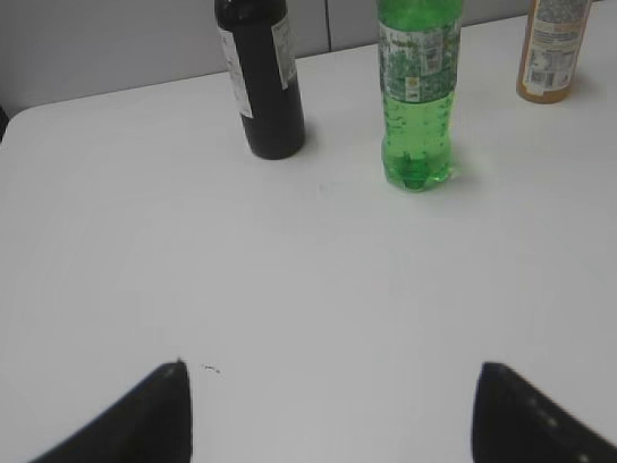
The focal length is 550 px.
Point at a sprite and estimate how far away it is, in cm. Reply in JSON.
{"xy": [417, 92], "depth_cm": 41.6}
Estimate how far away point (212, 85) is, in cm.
65.2
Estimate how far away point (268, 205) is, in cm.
50.5
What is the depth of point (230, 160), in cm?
55.5
